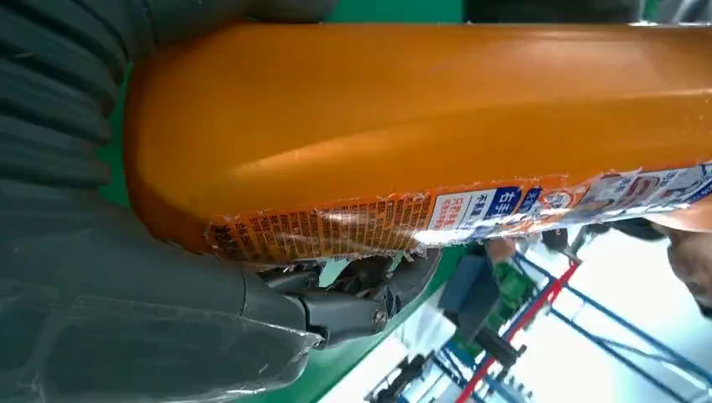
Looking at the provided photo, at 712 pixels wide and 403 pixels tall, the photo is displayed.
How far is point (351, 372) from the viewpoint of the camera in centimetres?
77.0

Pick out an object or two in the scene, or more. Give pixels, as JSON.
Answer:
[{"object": "printed label", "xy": [475, 211]}]
